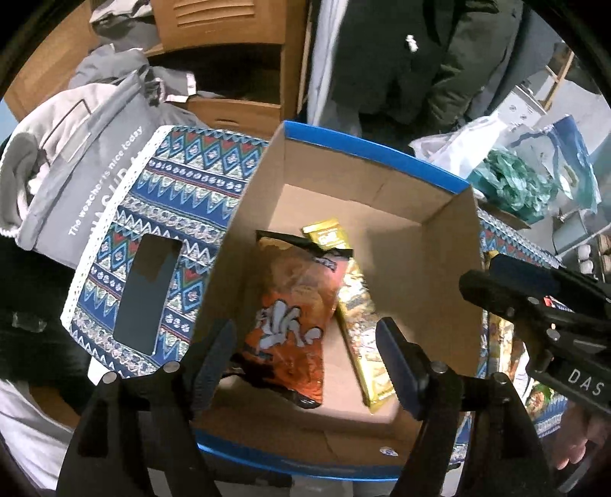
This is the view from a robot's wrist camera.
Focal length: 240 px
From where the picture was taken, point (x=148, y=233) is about 28 cm away.
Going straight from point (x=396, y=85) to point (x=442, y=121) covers 13 cm.
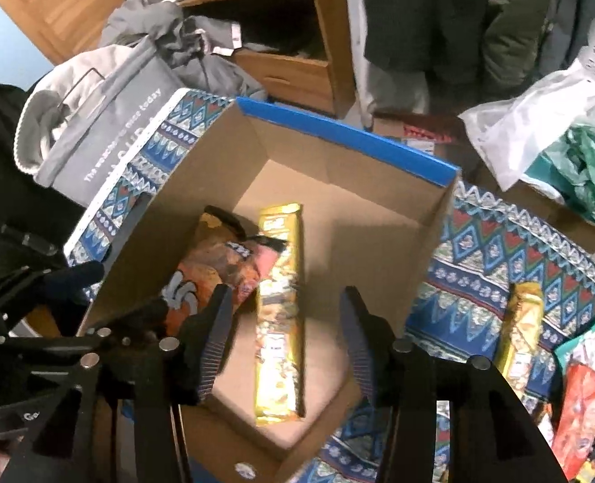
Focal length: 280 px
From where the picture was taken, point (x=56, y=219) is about 48 cm away.
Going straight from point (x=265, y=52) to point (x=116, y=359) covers 94 cm.
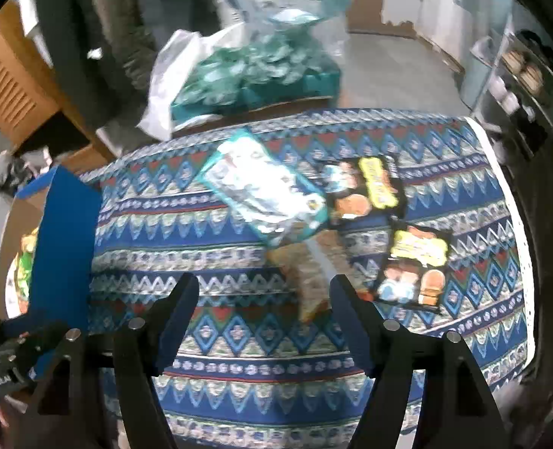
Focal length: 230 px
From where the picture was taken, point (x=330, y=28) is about 26 cm away.
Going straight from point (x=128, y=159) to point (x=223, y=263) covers 24 cm.
